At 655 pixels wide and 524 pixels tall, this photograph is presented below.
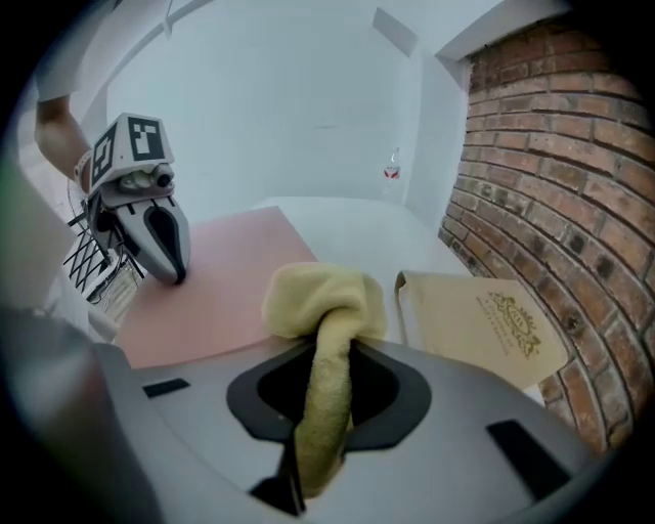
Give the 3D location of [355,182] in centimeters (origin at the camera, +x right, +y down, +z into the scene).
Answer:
(12.2, -37.8, 69.9)

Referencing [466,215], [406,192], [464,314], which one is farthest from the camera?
[406,192]

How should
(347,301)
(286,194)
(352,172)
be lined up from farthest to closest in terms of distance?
(286,194) → (352,172) → (347,301)

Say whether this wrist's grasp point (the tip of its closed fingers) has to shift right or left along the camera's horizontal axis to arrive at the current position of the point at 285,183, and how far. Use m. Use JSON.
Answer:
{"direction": "left", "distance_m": 0.223}

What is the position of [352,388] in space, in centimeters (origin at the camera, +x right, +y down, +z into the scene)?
(1.4, 7.9, 8.0)

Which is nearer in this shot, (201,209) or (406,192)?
(406,192)

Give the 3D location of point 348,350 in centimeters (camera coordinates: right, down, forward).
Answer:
(1.1, 5.3, 8.3)

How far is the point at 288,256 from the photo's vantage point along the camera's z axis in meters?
0.183

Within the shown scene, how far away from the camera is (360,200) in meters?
0.636

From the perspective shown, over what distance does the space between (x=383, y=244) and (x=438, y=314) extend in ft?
0.708

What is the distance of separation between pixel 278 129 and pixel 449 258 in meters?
0.839

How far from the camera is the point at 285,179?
2.341 ft

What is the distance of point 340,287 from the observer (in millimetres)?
100

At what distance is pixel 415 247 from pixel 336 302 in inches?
11.76

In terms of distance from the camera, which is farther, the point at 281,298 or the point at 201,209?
the point at 201,209

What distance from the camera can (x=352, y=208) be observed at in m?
0.534

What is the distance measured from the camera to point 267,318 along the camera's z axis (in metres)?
0.104

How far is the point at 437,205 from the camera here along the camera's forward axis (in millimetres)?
579

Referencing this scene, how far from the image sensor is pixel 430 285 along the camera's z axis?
0.165 metres

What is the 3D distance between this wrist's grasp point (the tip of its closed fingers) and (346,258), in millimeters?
187

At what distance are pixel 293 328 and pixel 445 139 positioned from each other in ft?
2.549

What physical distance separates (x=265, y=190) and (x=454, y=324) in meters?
0.896

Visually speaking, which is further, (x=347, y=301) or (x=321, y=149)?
(x=321, y=149)

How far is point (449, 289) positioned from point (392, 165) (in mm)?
538

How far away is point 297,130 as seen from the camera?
581mm

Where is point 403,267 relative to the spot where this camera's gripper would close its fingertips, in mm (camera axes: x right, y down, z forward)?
(137, -41, 153)

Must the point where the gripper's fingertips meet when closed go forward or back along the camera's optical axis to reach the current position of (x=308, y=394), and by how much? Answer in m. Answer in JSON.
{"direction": "back", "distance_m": 0.029}
